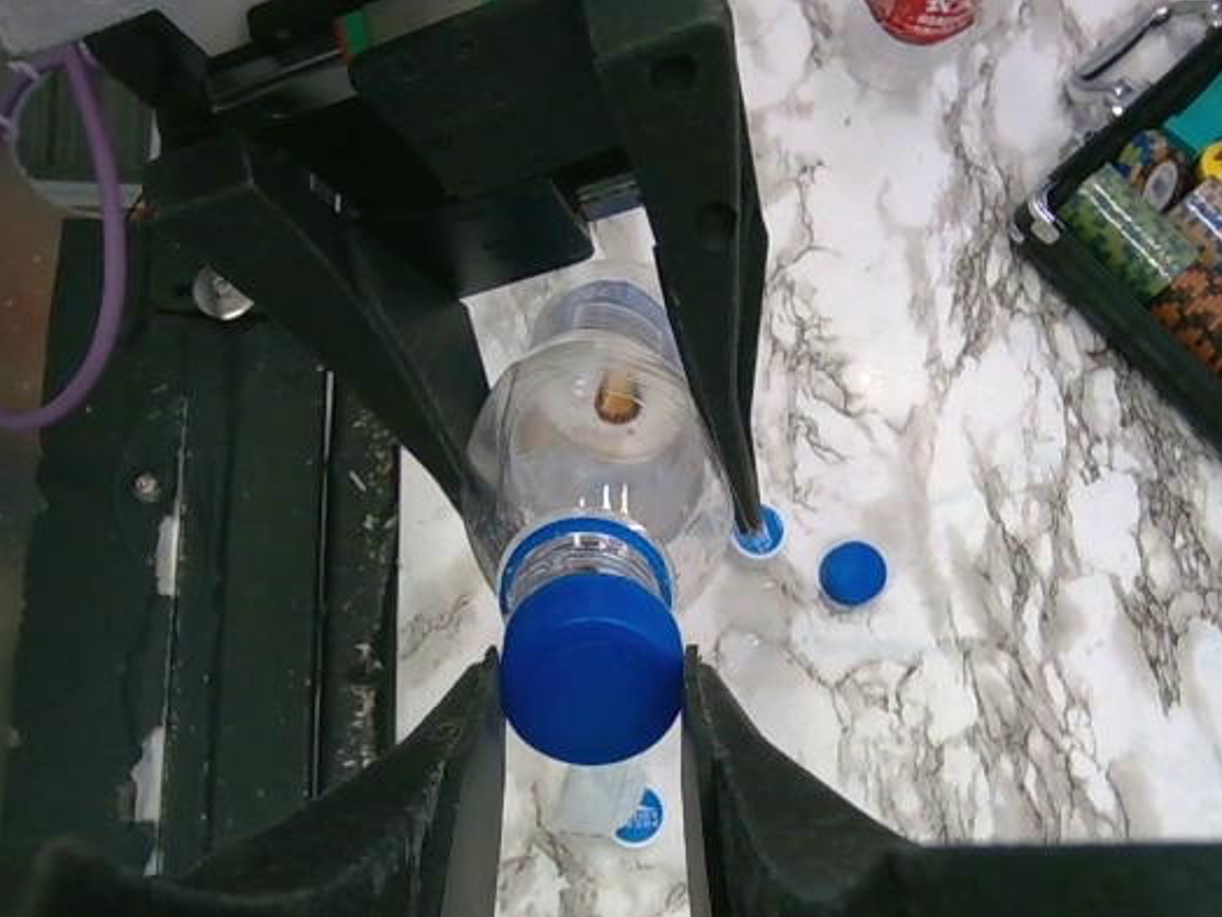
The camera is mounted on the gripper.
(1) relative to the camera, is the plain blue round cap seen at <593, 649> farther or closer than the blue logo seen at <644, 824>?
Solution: closer
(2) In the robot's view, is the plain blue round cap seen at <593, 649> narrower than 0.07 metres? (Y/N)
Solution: Y
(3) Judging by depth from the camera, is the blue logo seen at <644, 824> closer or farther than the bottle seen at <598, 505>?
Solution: farther
